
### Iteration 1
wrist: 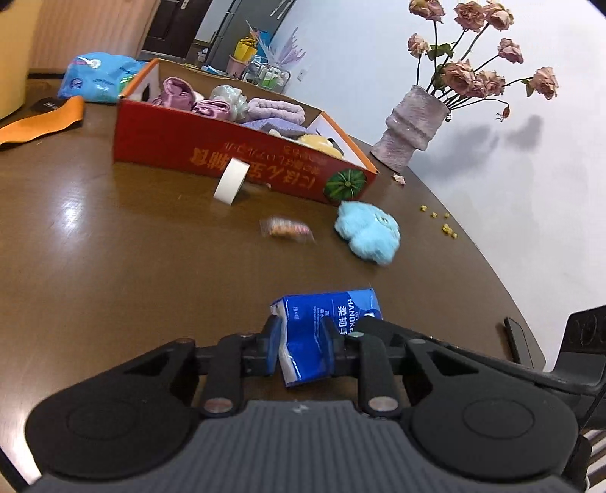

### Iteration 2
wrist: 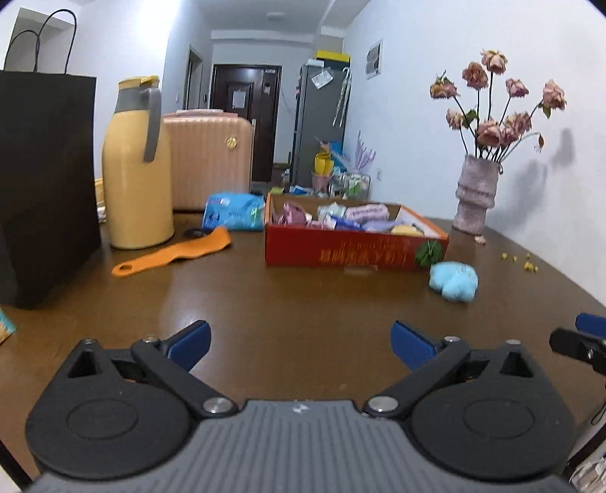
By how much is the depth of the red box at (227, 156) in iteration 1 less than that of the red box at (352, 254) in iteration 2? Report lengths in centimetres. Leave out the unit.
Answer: 17.2
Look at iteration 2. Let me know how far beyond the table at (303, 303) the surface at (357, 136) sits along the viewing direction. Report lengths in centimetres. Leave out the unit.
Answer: 219.7
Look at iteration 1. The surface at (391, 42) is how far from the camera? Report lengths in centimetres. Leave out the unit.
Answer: 101.3
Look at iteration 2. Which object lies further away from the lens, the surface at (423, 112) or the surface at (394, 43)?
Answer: surface at (394, 43)
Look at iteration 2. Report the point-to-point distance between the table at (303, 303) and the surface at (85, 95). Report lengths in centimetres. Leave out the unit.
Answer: 50.6
